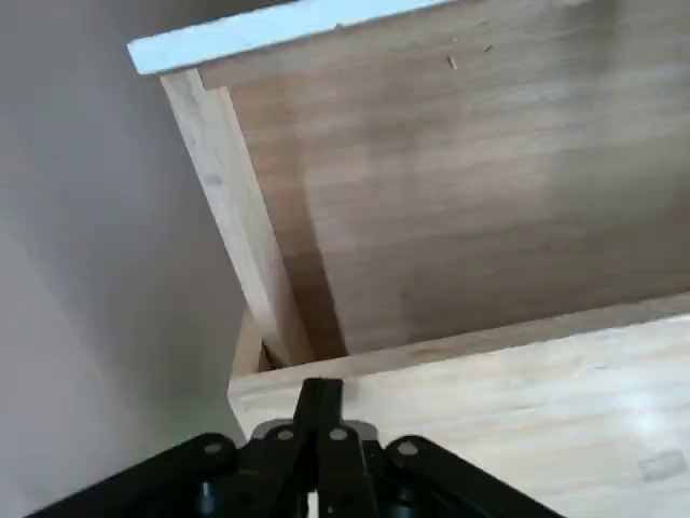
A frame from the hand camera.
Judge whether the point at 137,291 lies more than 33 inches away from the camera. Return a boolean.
False
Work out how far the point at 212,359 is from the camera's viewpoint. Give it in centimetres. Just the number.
41.8
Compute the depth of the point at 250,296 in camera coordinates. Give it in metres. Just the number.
0.181
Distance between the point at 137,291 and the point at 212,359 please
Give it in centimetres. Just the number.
10.0
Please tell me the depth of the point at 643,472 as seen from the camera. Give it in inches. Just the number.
8.4
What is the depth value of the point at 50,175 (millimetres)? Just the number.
315
